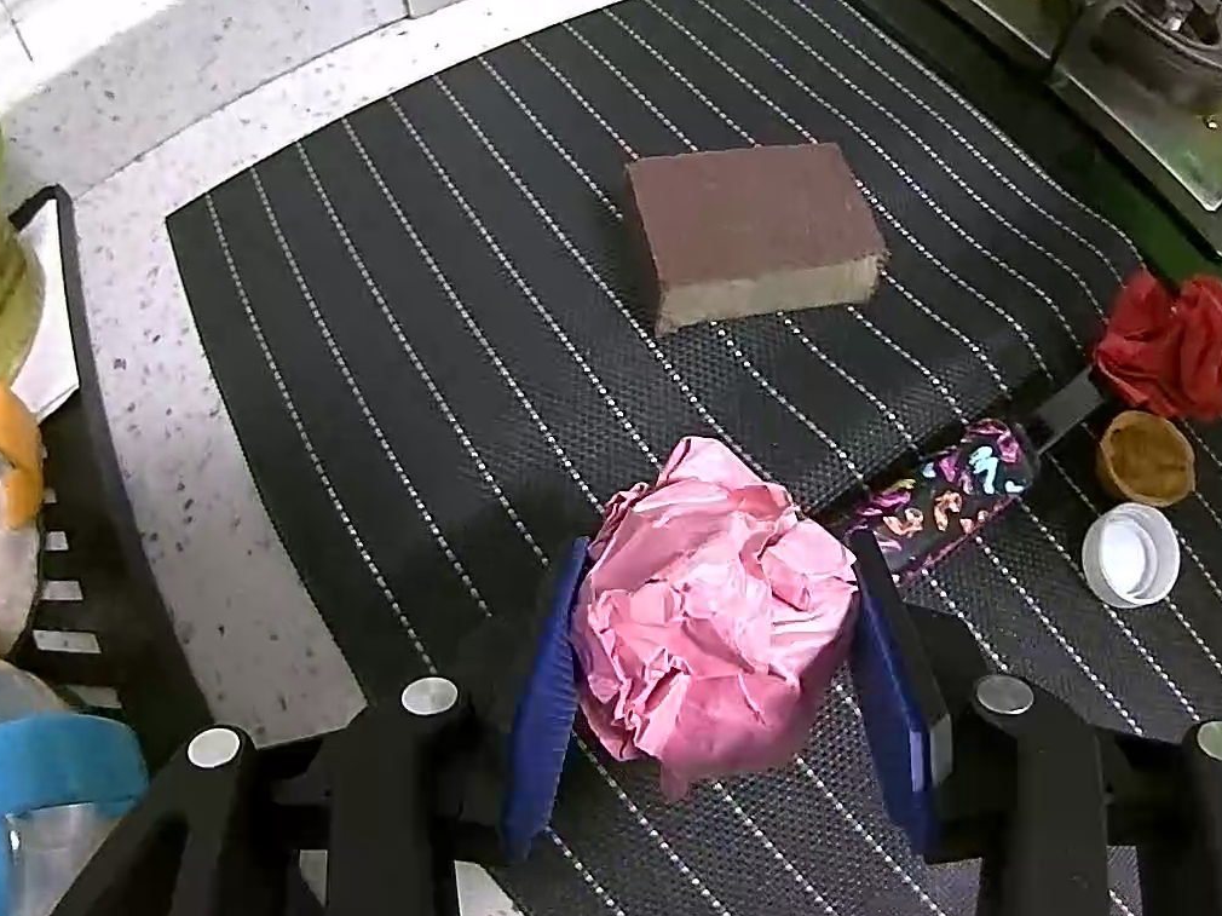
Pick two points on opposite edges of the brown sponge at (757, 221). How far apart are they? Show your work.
Real size ≈ 5.2 cm
Edges: (746, 149), (772, 312)
Size in pixels = √((772 − 746)² + (312 − 149)²) = 165 px
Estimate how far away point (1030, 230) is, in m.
0.263
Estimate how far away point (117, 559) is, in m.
0.161
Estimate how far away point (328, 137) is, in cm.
24.3
